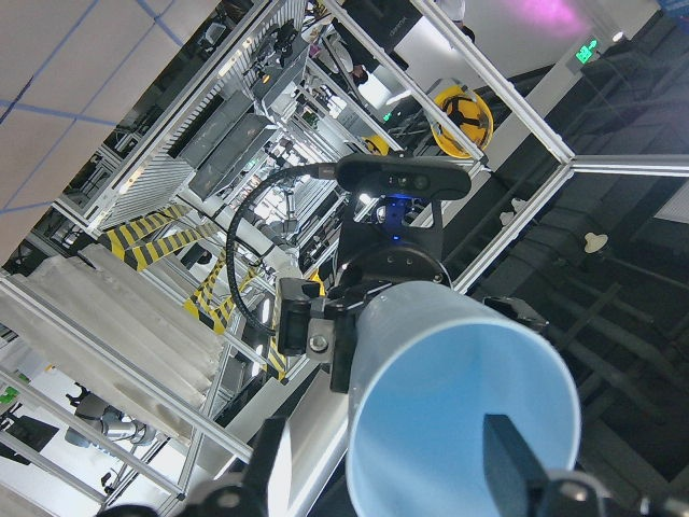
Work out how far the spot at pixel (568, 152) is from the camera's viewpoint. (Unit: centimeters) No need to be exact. 128
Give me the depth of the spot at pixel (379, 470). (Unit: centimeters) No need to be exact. 19
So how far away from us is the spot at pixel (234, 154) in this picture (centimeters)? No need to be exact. 205
